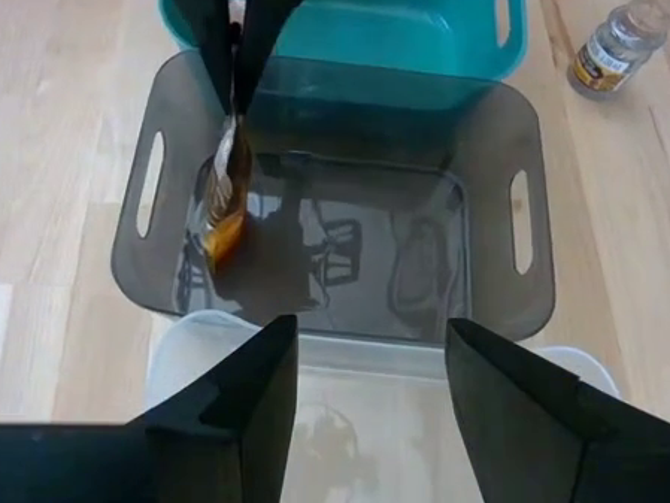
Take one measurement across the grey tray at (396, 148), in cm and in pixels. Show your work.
Physical span ≈ 20.0 cm
Edge pixels: (129, 174), (547, 225)
Span in the image = √((547 - 129)² + (225 - 174)²) = 421 px
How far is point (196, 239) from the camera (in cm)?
30.0
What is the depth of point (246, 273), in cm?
29.5
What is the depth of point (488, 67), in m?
0.306
